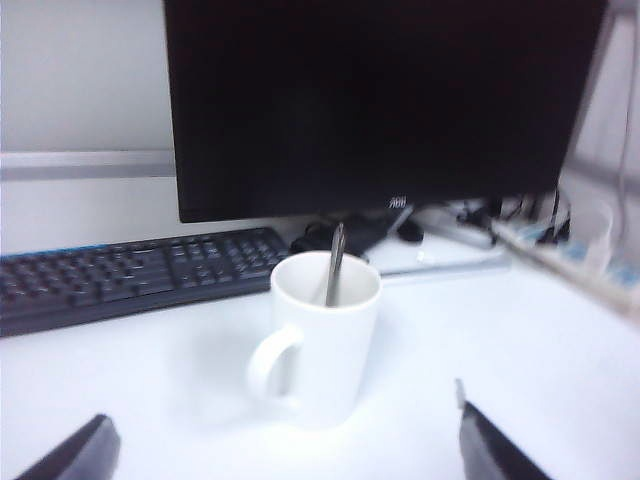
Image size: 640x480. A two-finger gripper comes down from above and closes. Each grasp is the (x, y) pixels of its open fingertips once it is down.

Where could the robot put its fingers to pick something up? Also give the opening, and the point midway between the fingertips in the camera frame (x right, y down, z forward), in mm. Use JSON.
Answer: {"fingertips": [[263, 262], [373, 257]], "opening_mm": 90, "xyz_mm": [-6, 15, 355]}

